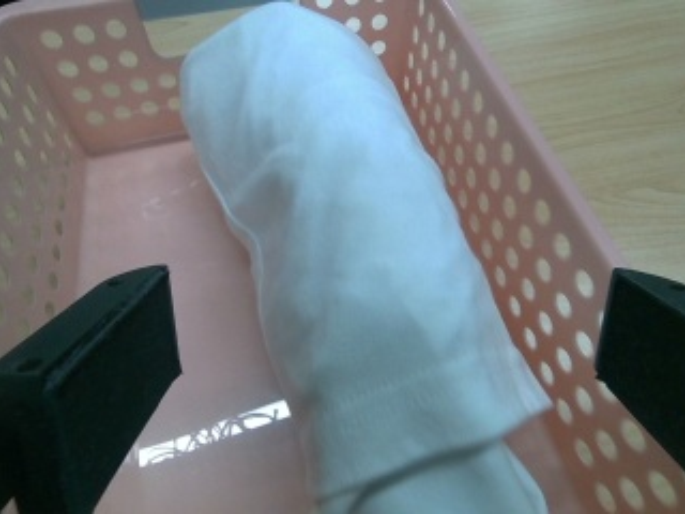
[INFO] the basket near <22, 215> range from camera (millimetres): 198
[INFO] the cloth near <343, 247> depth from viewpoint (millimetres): 139
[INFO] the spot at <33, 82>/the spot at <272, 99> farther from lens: spot at <33, 82>
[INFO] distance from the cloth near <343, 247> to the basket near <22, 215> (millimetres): 150
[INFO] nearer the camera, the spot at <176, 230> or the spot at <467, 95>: spot at <467, 95>
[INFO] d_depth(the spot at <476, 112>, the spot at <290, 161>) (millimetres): 36
